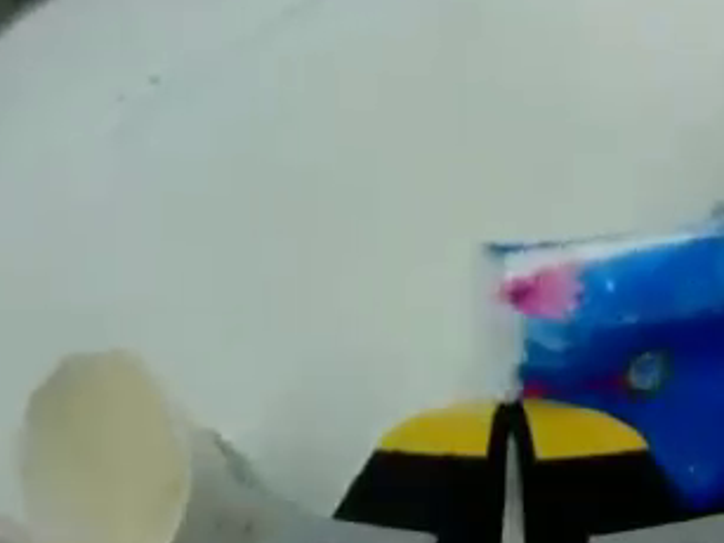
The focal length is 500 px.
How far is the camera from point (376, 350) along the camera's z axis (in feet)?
0.683

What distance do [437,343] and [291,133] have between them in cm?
16.6

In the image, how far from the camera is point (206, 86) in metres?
0.355

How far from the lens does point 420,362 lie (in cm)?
20.0

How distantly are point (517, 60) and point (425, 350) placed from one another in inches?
8.27

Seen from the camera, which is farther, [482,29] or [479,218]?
[482,29]

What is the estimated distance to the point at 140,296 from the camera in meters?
0.252

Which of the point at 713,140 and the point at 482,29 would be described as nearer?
the point at 713,140

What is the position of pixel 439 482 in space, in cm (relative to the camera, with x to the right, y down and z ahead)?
(1.1, 3.6, 7.9)

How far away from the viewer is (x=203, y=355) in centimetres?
22.5

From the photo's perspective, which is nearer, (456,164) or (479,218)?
(479,218)

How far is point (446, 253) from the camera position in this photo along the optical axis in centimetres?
22.7

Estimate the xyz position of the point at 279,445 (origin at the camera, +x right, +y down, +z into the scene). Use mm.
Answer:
(-37, 70, 194)

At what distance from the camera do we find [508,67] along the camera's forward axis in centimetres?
29.6

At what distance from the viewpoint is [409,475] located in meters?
0.081

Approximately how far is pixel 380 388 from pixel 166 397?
0.094 m

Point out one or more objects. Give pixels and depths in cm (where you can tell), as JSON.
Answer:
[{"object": "blue tissue pack", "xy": [722, 343]}, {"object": "paper cup", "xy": [109, 466]}, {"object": "white table", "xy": [439, 36], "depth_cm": 33.2}]

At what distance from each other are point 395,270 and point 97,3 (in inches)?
25.51
